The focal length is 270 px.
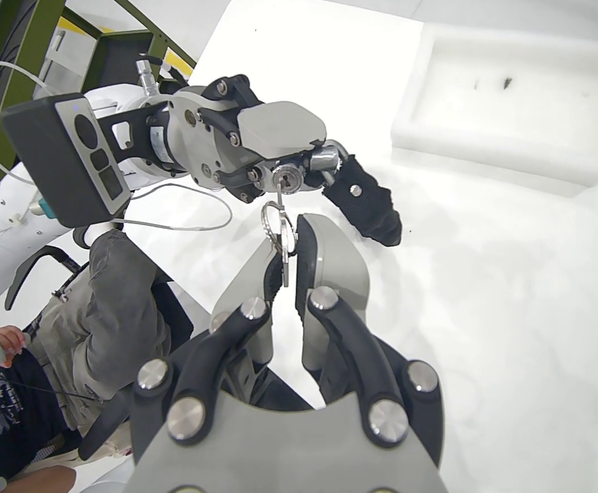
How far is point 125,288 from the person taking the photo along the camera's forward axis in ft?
1.804

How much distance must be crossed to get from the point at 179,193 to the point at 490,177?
0.542m

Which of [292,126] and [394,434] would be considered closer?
[394,434]

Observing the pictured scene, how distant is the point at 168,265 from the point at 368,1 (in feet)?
4.110

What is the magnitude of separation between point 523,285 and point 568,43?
295 millimetres

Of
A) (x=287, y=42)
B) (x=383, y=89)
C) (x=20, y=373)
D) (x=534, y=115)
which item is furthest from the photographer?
(x=20, y=373)

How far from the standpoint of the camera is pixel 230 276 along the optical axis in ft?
1.615

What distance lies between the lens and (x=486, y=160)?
33.7 cm

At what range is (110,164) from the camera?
0.163m

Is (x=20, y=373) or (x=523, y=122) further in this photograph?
(x=20, y=373)

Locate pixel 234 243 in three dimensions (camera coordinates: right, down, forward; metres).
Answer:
(-0.121, -0.006, 0.492)

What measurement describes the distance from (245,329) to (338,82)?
0.467 metres

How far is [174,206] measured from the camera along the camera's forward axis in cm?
54.5

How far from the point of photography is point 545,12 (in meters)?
0.782

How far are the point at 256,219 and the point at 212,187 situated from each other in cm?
25.1

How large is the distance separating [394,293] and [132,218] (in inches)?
22.32

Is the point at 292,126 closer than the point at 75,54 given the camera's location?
Yes

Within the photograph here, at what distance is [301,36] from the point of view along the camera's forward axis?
0.455m

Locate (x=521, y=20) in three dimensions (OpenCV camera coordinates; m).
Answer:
(0.777, -0.785, 0.807)

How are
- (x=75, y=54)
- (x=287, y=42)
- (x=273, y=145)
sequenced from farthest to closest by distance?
(x=75, y=54) > (x=287, y=42) > (x=273, y=145)

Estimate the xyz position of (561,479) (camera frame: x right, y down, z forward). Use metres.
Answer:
(0.326, 0.292, 0.299)

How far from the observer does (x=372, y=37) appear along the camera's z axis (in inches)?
16.06

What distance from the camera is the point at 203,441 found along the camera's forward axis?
0.056 m
